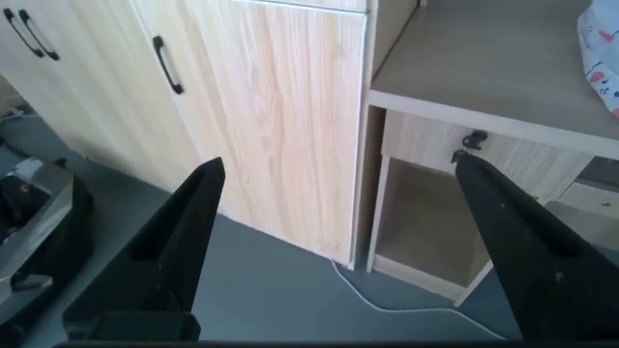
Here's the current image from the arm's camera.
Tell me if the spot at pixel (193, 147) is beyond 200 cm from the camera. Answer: nope
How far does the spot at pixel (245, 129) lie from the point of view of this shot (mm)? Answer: It's 687 mm away.
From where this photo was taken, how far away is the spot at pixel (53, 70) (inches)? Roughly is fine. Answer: It's about 33 in away.
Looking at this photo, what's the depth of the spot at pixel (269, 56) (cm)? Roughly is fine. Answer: Estimated at 52 cm.
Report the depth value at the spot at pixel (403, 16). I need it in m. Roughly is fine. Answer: That's 0.57 m.
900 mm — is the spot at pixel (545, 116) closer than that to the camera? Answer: yep
